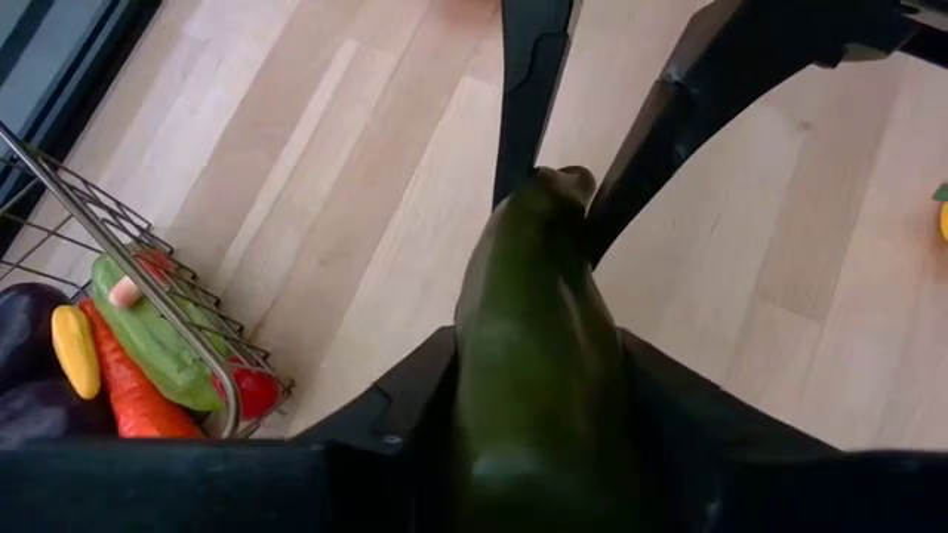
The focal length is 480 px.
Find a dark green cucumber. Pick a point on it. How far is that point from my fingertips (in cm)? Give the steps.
Where the fingertips would meet: at (522, 355), depth ~ 11.0 cm
Dark green cucumber: at (544, 464), depth ~ 6.5 cm
Ahead = object depth - fingertip depth = 6.5 - 11.0 = -4.5 cm
Right of the fingertips ~ -0.1 cm
Down from the fingertips ~ 0.7 cm
Straight-line distance = sqrt(ahead**2 + right**2 + down**2) = sqrt((-4.5)**2 + (-0.1)**2 + 0.7**2) = 4.6 cm
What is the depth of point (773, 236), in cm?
31.2
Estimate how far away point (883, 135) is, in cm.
32.3
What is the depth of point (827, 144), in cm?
32.3
